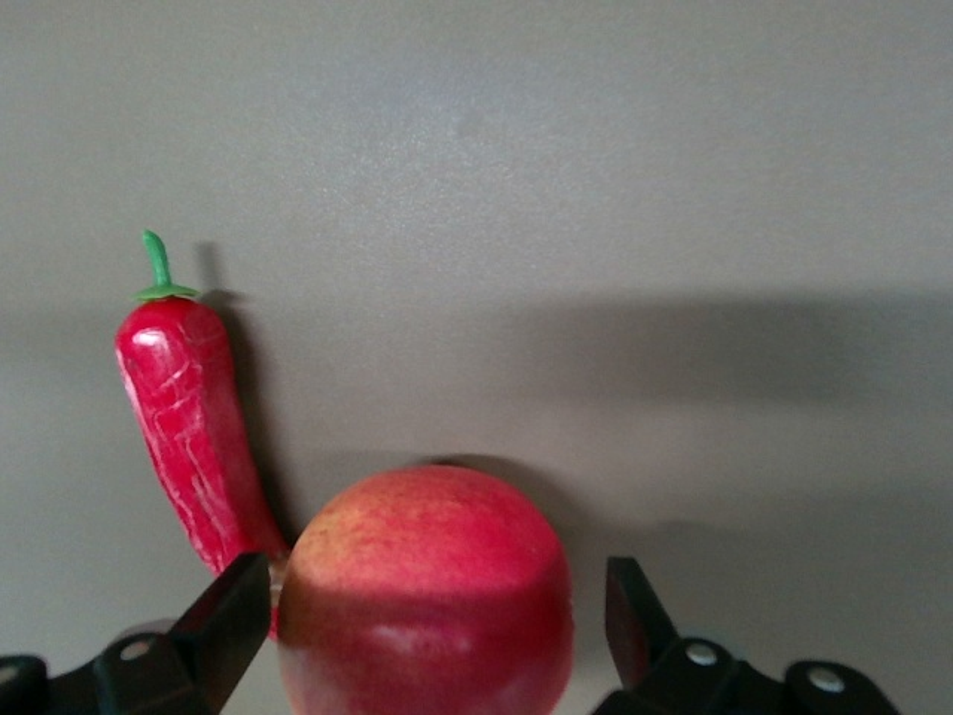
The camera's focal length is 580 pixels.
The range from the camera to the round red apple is 0.126 m.
